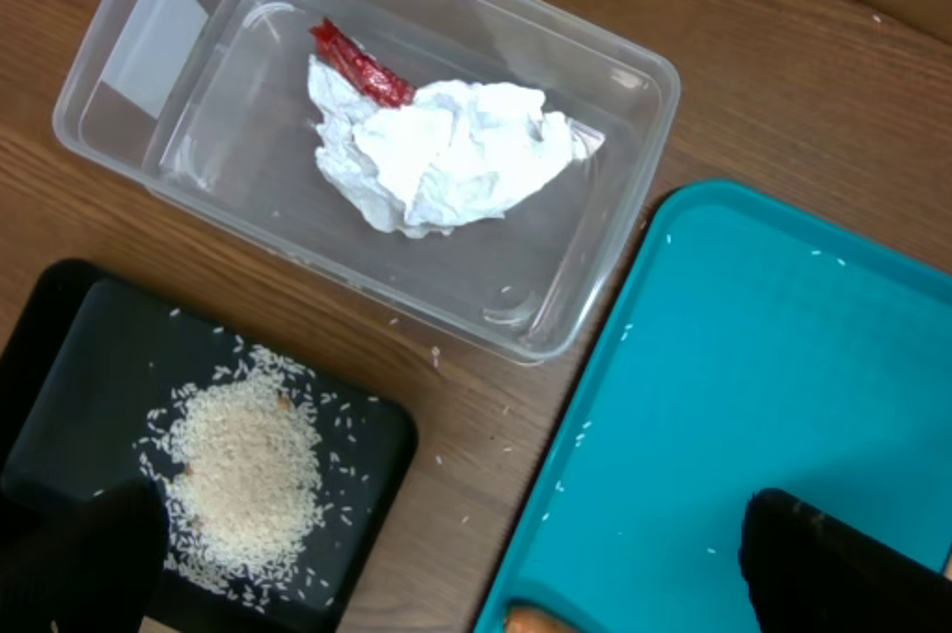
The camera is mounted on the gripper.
Which way should the black tray located at <101, 354> slide to reach the nearer side edge of the photo, right or left?
left
If the black tray located at <101, 354> were slid straight up to the top edge of the photo, would it still be in the left half?
yes
